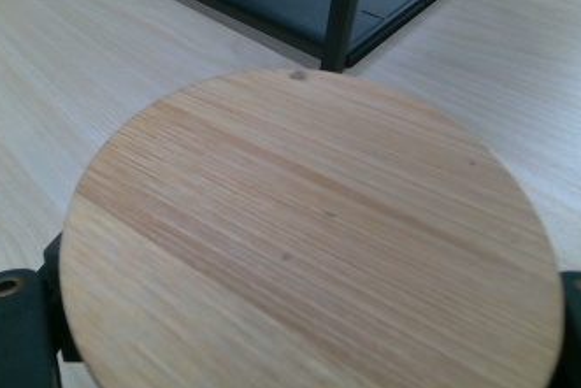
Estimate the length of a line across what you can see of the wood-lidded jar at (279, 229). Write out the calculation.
True span ≈ 7.3 cm
Edges: (65, 229), (543, 229)
Apparent span = 543 - 65 = 478 px
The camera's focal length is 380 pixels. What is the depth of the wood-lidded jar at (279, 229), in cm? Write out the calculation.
Distance from the camera = focal length · true span / apparent span = 380 · 7.3 / 478 = 5.8 cm
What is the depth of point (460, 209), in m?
0.057
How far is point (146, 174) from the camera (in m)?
0.063
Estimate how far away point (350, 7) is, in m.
0.183
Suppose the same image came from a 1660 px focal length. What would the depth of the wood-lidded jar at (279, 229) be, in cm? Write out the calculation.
Distance from the camera = focal length · true span / apparent span = 1660 · 7.3 / 478 = 25.4 cm
